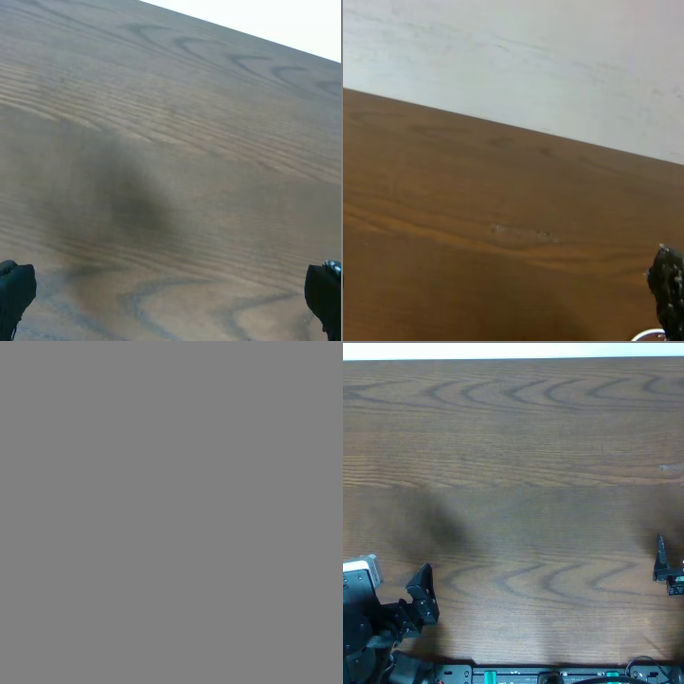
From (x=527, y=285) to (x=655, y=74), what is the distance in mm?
464

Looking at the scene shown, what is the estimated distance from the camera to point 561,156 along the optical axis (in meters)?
0.559

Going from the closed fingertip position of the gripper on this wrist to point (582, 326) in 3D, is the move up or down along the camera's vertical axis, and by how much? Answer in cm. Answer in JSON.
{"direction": "down", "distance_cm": 10.5}

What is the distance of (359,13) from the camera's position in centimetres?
51.3

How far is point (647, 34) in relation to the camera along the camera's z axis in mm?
538

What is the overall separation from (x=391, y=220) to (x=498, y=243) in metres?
0.119

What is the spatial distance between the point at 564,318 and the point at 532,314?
0.097 ft

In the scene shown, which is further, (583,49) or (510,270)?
(583,49)

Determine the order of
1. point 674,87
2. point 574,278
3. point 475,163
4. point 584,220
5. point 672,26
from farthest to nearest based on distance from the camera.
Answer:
point 674,87 → point 672,26 → point 475,163 → point 584,220 → point 574,278

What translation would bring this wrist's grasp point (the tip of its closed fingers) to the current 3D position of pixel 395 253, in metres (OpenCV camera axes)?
(-0.108, 0.046, 0.197)

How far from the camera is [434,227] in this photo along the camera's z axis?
33.3 cm

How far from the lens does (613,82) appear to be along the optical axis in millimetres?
580

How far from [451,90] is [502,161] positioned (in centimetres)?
19.8

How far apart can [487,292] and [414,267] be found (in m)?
0.073

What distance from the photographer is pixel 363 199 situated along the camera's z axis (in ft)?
1.116

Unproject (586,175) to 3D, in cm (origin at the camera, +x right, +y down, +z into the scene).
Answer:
(12.1, 0.9, 52.4)

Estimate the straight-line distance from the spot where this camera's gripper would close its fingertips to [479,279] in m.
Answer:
0.212

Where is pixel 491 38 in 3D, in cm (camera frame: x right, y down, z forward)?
(-4.0, -23.2, 53.7)

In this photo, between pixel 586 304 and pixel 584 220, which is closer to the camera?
pixel 586 304

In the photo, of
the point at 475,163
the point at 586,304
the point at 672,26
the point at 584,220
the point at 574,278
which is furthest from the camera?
the point at 672,26

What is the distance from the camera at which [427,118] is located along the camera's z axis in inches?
21.78

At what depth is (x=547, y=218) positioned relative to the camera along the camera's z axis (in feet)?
1.309

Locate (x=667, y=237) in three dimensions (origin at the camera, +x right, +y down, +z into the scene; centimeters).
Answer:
(20.7, 9.0, 43.0)

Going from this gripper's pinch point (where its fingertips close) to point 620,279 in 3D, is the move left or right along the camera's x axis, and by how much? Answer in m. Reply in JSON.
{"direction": "right", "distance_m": 0.122}

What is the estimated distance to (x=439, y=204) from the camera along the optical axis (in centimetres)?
36.7

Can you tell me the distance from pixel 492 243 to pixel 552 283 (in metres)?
0.075
